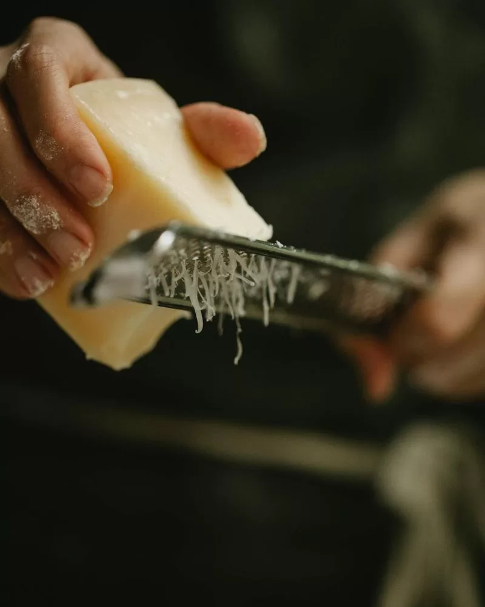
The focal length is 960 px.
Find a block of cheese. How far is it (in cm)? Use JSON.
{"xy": [143, 204], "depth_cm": 33.1}
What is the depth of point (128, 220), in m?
0.34
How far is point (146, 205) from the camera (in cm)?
33.1
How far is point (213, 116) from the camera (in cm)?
35.5
